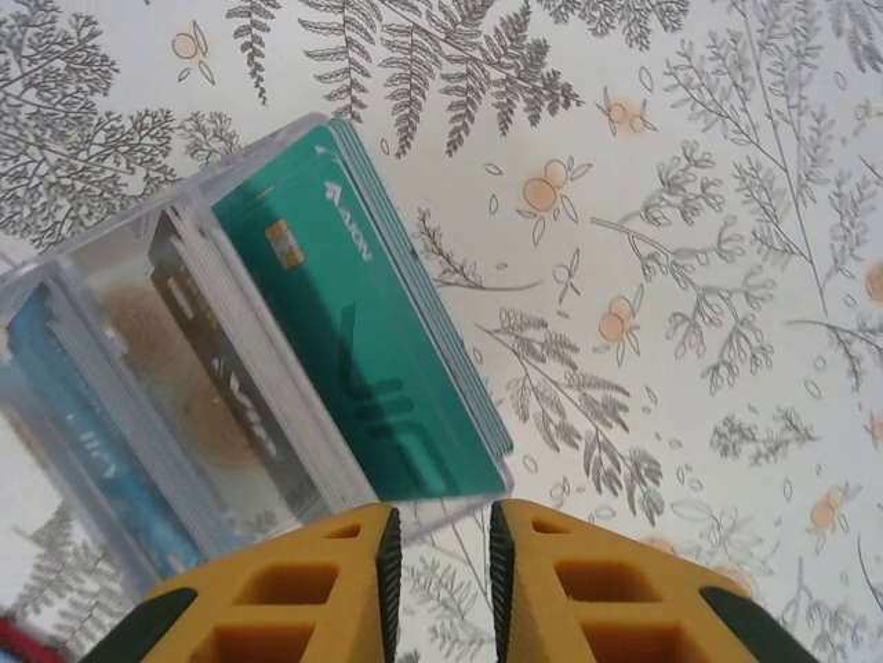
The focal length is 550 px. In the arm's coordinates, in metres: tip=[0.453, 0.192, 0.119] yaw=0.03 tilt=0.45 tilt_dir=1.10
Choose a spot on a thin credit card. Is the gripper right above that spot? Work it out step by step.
Thin credit card: at (341, 307)
Spot straight below the gripper: (405, 454)
Offset right in the picture ≈ -0.016 m
Offset up in the picture ≈ 0.036 m
Picture right, in the arm's axes = (cos(yaw), sin(yaw)) = (cos(0.03), sin(0.03)) = (1.000, 0.030)
Picture up, in the arm's axes = (-sin(yaw), cos(yaw)) = (-0.030, 1.000)
Move = offset right × picture right + offset up × picture up = -0.016 × (1.000, 0.030) + 0.036 × (-0.030, 1.000) = (-0.017, 0.036) m
Target = tip + move = (0.453, 0.192) + (-0.017, 0.036) = (0.436, 0.228) m
Distance to move = √((-0.017)² + 0.036²) = 0.040 m
Lined up (within 0.02 m)? 0.040 ≥ 0.02, so no
